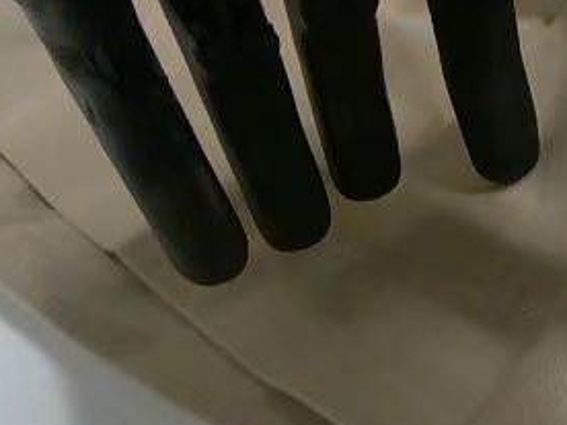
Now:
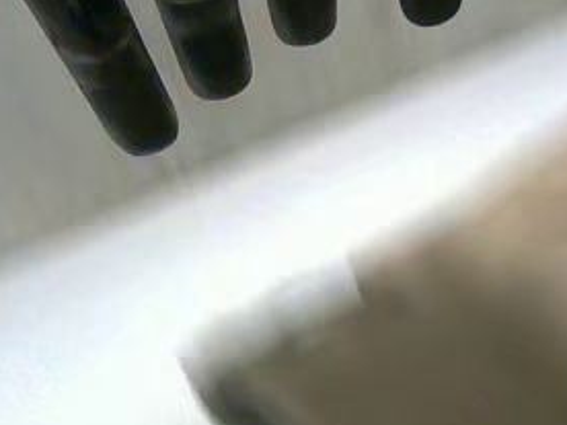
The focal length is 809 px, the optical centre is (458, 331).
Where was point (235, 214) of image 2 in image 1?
out of view
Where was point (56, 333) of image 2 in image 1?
out of view
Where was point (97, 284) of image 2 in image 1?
out of view
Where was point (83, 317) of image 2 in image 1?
out of view
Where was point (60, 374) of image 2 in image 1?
out of view
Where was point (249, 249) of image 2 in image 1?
out of view
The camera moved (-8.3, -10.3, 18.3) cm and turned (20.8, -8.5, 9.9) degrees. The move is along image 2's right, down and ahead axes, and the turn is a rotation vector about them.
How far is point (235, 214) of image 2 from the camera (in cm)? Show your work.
Match in image 1: out of view, so can't triangulate
Estimated depth ~ 58.0 cm
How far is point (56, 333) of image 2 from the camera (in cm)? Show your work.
Match in image 1: out of view, so can't triangulate
Estimated depth ~ 49.1 cm
